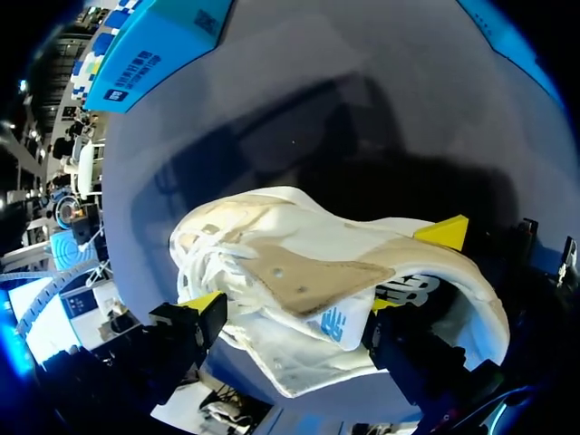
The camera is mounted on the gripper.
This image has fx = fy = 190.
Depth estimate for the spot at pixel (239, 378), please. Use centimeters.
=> about 27.1 centimeters
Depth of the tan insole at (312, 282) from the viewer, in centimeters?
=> about 7.2 centimeters
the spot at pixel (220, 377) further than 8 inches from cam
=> yes
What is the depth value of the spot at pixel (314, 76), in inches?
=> about 5.9 inches
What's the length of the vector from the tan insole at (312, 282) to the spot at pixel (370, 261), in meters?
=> about 0.027 meters
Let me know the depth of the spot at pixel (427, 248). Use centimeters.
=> about 8.3 centimeters
